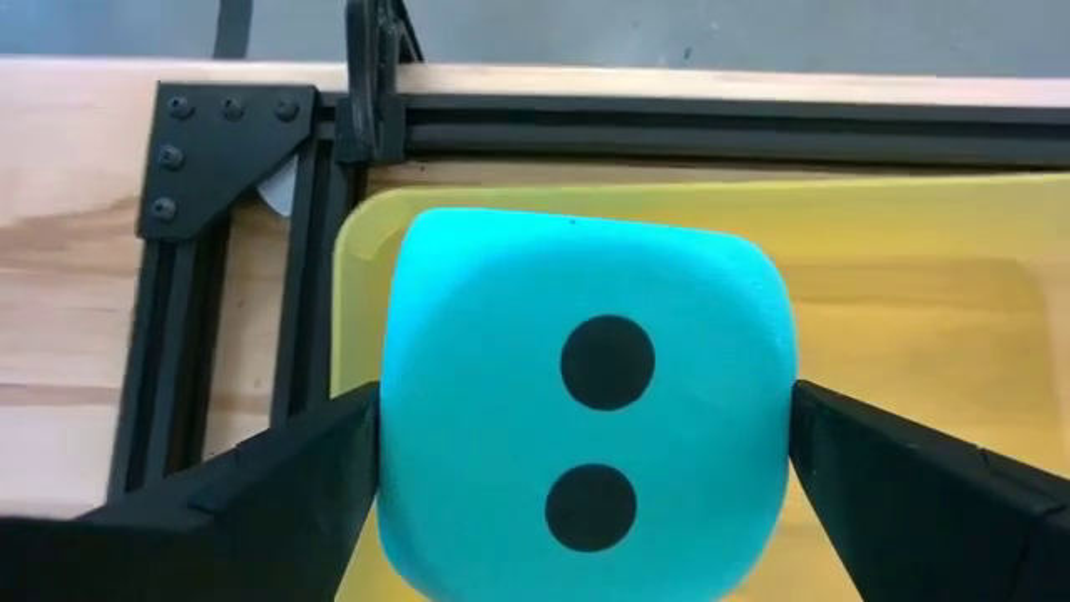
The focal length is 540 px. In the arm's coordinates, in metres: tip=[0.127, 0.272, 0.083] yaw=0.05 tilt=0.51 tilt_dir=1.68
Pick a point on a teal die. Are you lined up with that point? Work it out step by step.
Teal die: at (584, 425)
Spot straight below the gripper: (589, 400)
Offset right in the image ≈ -0.002 m
Offset up in the image ≈ -0.004 m
Image right, in the arm's axes = (cos(yaw), sin(yaw)) = (cos(0.05), sin(0.05)) = (0.999, 0.050)
Image up, in the arm's axes = (-sin(yaw), cos(yaw)) = (-0.050, 0.999)
Move = offset right × image right + offset up × image up = -0.002 × (0.999, 0.050) + (-0.004) × (-0.050, 0.999) = (-0.002, -0.004) m
Target = tip + move = (0.127, 0.272) + (-0.002, -0.004) = (0.125, 0.268) m
Length of the move = √((-0.002)² + (-0.004)²) = 0.004 m
Lined up (within 0.02 m)? 0.004 < 0.02, so yes
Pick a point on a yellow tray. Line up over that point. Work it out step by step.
Yellow tray: at (905, 251)
Spot straight below the gripper: (589, 400)
Offset right in the image ≈ 0.123 m
Offset up in the image ≈ 0.053 m
Image right, in the arm's axes = (cos(yaw), sin(yaw)) = (cos(0.05), sin(0.05)) = (0.999, 0.050)
Image up, in the arm's axes = (-sin(yaw), cos(yaw)) = (-0.050, 0.999)
Move = offset right × image right + offset up × image up = 0.123 × (0.999, 0.050) + 0.053 × (-0.050, 0.999) = (0.120, 0.059) m
Target = tip + move = (0.127, 0.272) + (0.120, 0.059) = (0.247, 0.331) m
Length of the move = √(0.120² + 0.059²) = 0.134 m
Lined up before moving (within 0.02 m)? 0.134 ≥ 0.02, so no
